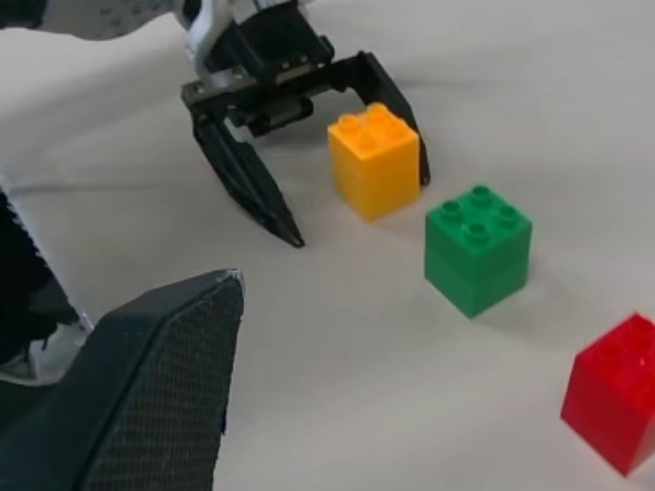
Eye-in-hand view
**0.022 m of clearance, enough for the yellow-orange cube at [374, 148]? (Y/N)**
N

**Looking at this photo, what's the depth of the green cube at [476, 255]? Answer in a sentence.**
It's roughly 0.260 m from the lens.

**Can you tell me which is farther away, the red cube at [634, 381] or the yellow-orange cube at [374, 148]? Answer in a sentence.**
The farther one is the yellow-orange cube.

